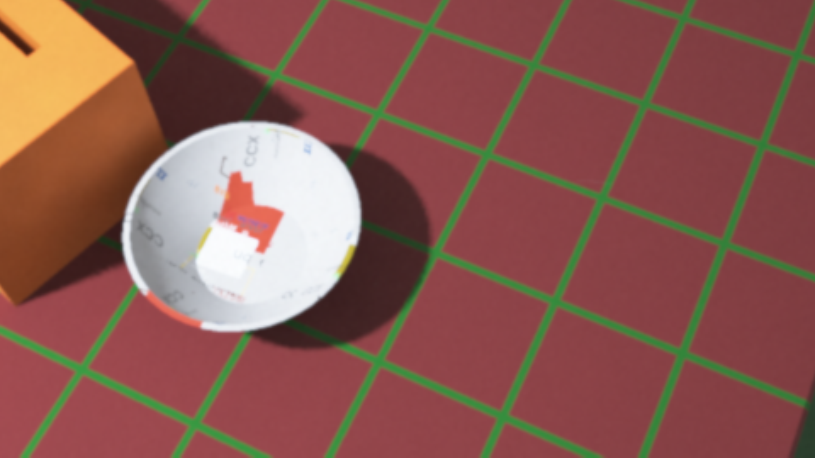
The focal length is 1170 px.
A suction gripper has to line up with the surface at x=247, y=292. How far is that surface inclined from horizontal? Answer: 0°
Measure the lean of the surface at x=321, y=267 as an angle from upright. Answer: 40°
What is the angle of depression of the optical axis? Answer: 61°
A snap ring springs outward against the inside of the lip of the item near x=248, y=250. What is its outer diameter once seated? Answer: 8.5 centimetres
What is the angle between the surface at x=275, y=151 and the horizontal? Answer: 53°
